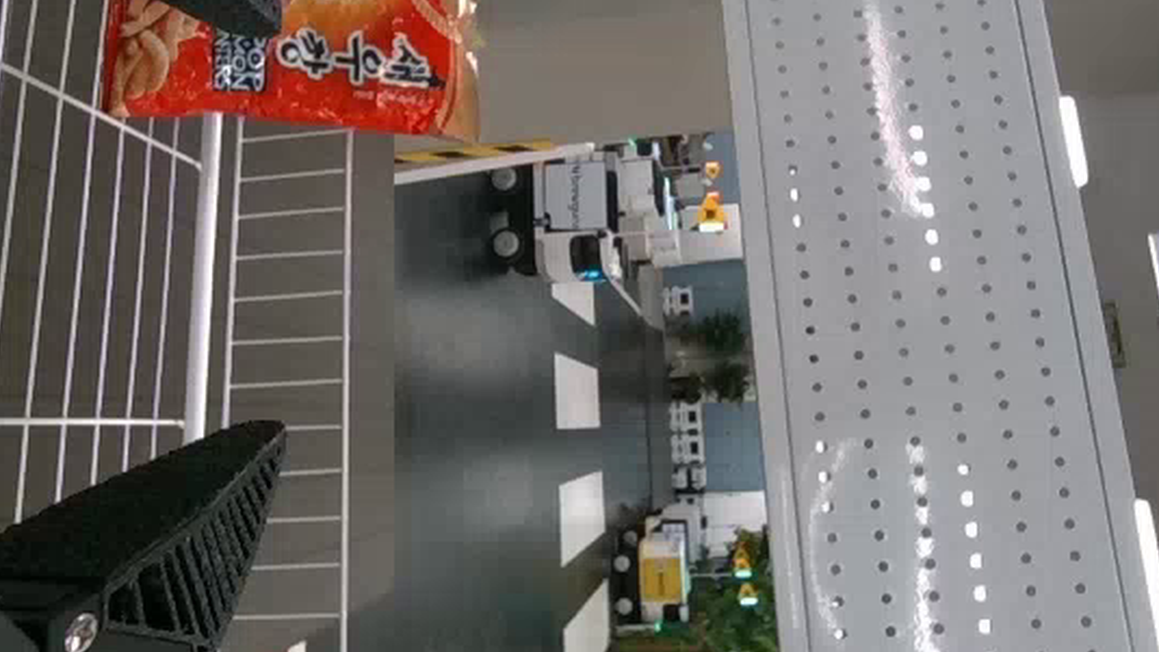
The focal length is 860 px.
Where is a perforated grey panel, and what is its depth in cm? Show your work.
Location: (928, 252)
Edges: (745, 246), (1081, 215)
Size in pixels = sqrt((1081 - 745)^2 + (246 - 215)^2) = 337 px
Real size ≈ 19.2 cm
Distance from the camera = focal length * real size / size in pixels = 860 * 19.2 / 337 = 49.0 cm
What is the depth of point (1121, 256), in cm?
230.7
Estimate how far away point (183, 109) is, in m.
0.489
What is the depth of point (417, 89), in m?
0.528
